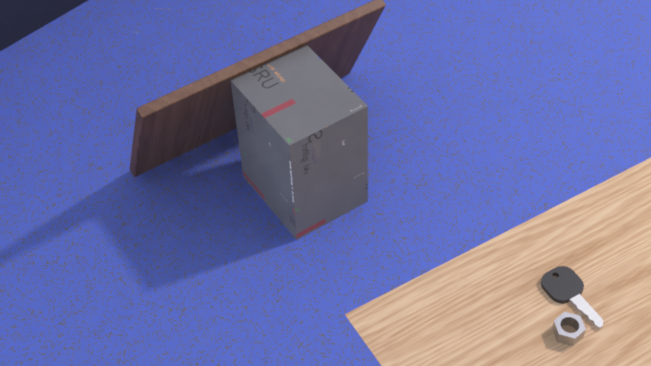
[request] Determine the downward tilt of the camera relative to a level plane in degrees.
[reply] 49
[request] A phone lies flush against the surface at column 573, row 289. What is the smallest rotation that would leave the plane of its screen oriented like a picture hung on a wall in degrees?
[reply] 89
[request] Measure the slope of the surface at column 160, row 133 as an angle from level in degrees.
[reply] 65
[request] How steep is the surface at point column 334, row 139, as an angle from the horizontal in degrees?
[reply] 90
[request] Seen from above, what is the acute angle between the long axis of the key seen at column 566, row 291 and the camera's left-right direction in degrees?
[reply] 60
